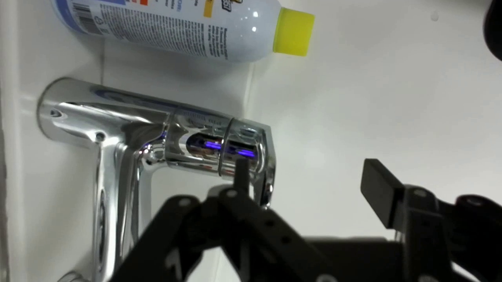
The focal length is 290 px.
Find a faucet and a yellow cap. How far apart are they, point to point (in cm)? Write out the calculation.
Faucet: pixel (145, 133), depth ≈ 22.8 cm
Yellow cap: pixel (295, 22), depth ≈ 22.0 cm
Difference in the image plane ≈ 14.5 cm
Depth difference = 22.8 − 22.0 = 0.8 cm
Straight-line distance = √(difference in the image plane² + depth difference²) = √(14.5² + 0.8²) = 14.5 cm
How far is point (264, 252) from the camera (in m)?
0.09
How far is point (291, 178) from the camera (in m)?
0.32
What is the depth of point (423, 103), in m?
0.28
